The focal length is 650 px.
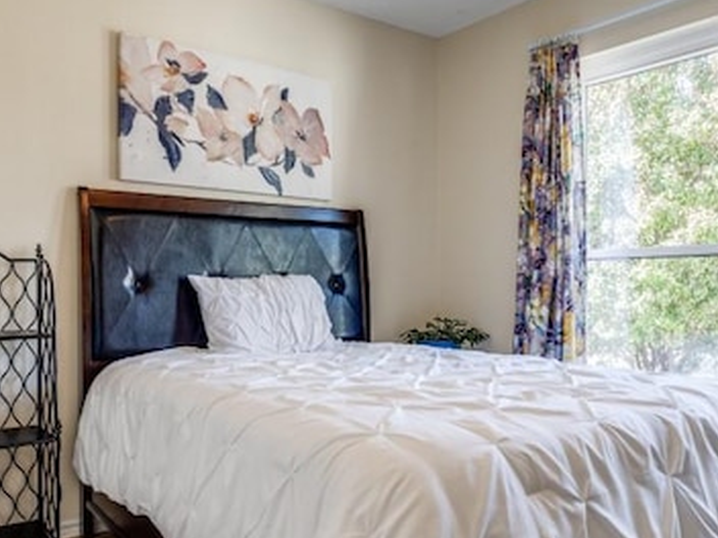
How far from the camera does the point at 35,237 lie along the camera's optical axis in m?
2.66

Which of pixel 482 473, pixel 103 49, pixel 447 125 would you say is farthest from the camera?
pixel 447 125

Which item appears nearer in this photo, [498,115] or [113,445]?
[113,445]

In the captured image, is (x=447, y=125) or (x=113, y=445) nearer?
(x=113, y=445)

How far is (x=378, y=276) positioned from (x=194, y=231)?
4.15 ft

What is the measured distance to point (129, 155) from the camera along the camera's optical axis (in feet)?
9.55

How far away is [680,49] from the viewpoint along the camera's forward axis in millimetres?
3222

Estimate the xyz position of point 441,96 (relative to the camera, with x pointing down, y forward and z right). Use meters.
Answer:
(-1.12, 4.28, 0.53)

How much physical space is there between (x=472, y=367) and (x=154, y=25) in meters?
2.18

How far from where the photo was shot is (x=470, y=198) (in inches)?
159

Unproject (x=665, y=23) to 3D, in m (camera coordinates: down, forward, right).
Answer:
(-1.15, 3.18, 1.43)

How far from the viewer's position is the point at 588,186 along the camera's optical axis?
140 inches

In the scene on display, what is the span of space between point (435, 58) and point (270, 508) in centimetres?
353

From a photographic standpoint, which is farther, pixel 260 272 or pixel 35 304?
pixel 260 272

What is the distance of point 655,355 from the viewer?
3.27 metres

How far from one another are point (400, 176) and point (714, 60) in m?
1.71

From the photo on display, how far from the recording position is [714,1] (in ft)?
9.87

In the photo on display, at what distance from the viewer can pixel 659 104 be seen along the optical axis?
331 cm

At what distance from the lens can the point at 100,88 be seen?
9.43 feet

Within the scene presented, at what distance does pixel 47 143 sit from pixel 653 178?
2854mm

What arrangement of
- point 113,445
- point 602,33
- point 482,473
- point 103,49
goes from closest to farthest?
point 482,473
point 113,445
point 103,49
point 602,33

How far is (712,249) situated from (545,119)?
3.43 ft

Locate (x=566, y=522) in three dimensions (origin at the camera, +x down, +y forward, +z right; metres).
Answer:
(0.51, 1.33, 0.41)
